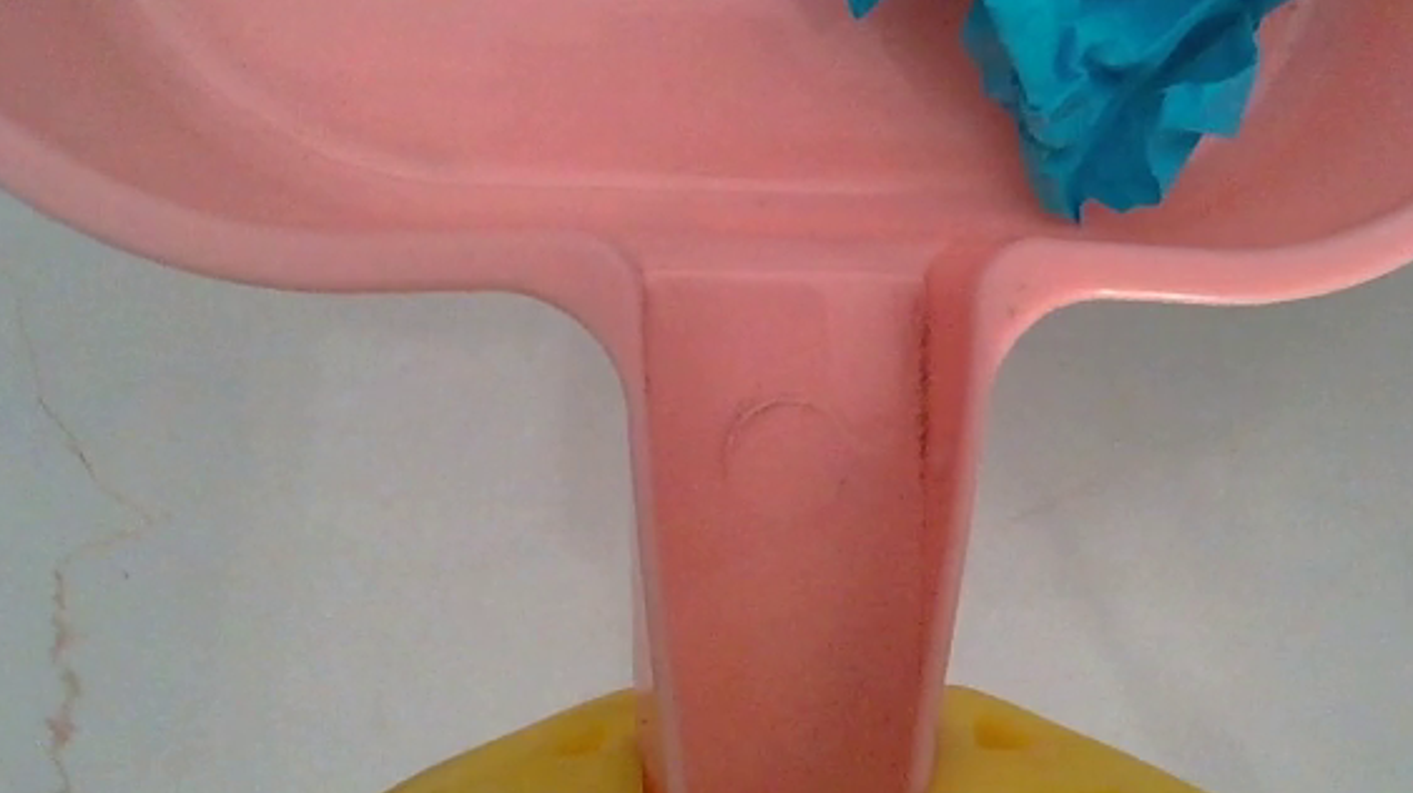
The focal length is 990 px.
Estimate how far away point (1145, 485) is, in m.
0.30
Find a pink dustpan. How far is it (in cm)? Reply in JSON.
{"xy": [380, 33], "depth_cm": 9.5}
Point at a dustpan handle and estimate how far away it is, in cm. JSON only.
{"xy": [804, 402], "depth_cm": 7.1}
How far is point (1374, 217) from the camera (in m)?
0.07
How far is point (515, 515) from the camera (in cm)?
28.0
